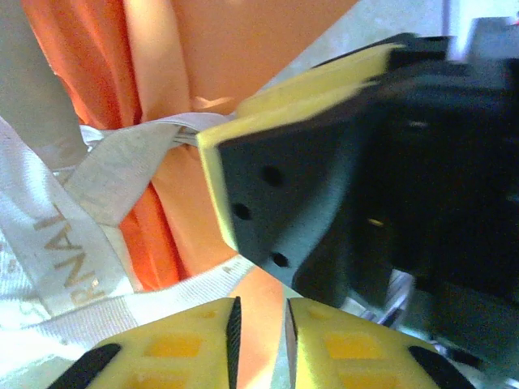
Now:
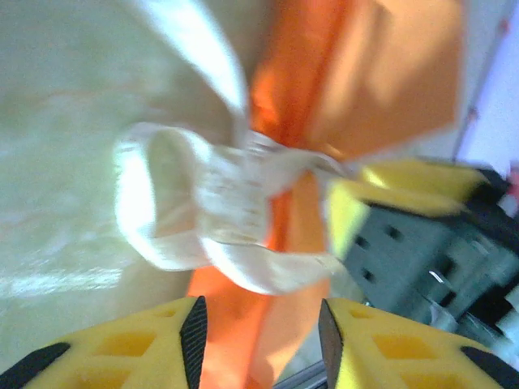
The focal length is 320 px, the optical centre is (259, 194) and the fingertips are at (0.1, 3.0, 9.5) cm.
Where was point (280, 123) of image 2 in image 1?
[96, 100]
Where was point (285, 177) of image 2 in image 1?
[139, 172]
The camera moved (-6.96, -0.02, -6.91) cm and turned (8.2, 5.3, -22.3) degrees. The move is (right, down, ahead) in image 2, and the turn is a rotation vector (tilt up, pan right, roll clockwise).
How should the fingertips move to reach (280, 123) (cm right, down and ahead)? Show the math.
Match in image 1: (96, 100)
Lens distortion: small
Corrected for the turn = (96, 100) rotated by (-8.2, -5.3, 22.3) degrees = (106, 84)
Disparity in x = 106 - 280 = -174 px
Pixels from centre = 106 - 259 = -153 px
Depth = (focal length * move right - pixels from centre * move ahead) / disparity = (320 * (-6.96) - (-153) * (-6.91)) / (-174) = (-2227.2 - 1057.23) / (-174) = -3284.43 / (-174) = 18.9 cm
Right of the camera = (x - centre x) * depth / focal length = (280 - 259) * 18.9 / 320 = 1.2 cm
Down from the camera = (y - centre y) * depth / focal length = (123 - 194) * 18.9 / 320 = -4.2 cm
Offset = (right, down, depth) - fingertips = (1.2, -4.2, 18.9) - (0.1, 3.0, 9.5) = (1.1, -7.2, 9.4) cm
Between the fingers? no
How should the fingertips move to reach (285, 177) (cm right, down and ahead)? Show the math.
Match in image 1: (139, 172)
Lens distortion: small
Corrected for the turn = (139, 172) rotated by (-8.2, -5.3, 22.3) degrees = (115, 166)
Disparity in x = 115 - 285 = -170 px
Pixels from centre = 115 - 259 = -144 px
Depth = (focal length * move right - pixels from centre * move ahead) / disparity = (320 * (-6.96) - (-144) * (-6.91)) / (-170) = (-2227.2 - 995.04) / (-170) = -3222.24 / (-170) = 19.0 cm
Right of the camera = (x - centre x) * depth / focal length = (285 - 259) * 19.0 / 320 = 1.5 cm
Down from the camera = (y - centre y) * depth / focal length = (177 - 194) * 19.0 / 320 = -1.0 cm
Offset = (right, down, depth) - fingertips = (1.5, -1.0, 19.0) - (0.1, 3.0, 9.5) = (1.4, -4.0, 9.5) cm
Between the fingers? no
